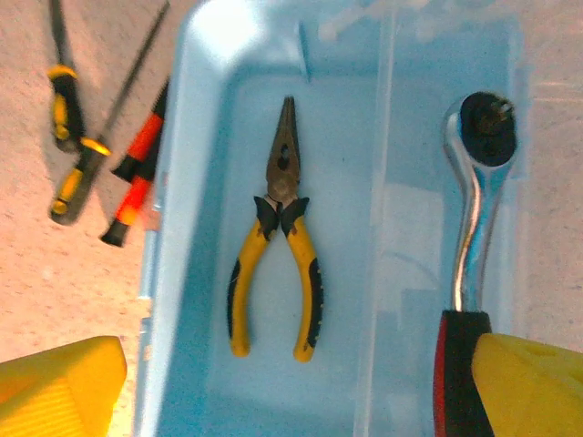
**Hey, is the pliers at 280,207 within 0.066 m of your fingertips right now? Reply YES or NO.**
NO

